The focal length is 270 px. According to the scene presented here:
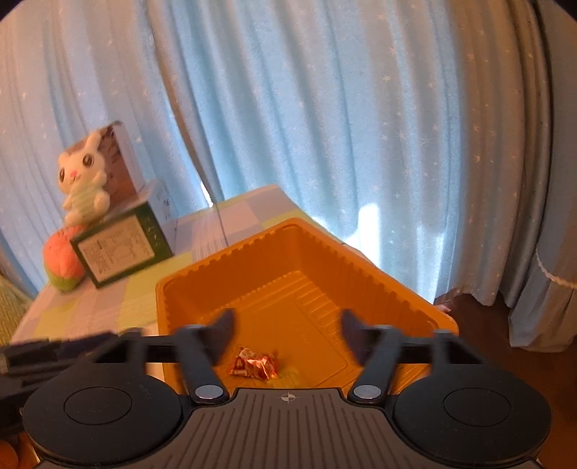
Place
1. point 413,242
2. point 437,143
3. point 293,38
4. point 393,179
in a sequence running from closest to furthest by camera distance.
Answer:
point 293,38 < point 437,143 < point 393,179 < point 413,242

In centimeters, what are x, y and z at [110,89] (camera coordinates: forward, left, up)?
(58.9, 53.8, 49.0)

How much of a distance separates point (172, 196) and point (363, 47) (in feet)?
2.25

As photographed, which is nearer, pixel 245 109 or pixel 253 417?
pixel 253 417

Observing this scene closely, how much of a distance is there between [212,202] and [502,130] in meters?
0.99

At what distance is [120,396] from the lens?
4.8 centimetres

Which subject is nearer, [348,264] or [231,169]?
[348,264]

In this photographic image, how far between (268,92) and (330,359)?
65.2 centimetres

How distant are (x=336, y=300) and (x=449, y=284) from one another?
1.01 m

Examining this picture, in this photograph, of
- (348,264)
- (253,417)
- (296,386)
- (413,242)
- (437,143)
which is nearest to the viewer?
(253,417)

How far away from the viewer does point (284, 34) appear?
0.55 meters

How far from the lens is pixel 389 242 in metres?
0.90

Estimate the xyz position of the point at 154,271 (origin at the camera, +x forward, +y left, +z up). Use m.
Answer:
(0.478, 0.254, -0.042)

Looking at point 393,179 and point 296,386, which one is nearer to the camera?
point 296,386

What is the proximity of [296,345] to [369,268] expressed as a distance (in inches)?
4.36

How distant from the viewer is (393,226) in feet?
2.82

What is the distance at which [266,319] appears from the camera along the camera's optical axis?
31.6cm

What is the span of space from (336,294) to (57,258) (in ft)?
2.00

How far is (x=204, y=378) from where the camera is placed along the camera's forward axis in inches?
2.45

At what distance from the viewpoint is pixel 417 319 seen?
7.52 inches

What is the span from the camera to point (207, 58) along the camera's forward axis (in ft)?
1.96

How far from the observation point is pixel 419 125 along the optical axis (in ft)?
2.13

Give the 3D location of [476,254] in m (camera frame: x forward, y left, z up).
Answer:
(0.960, -0.817, -0.021)
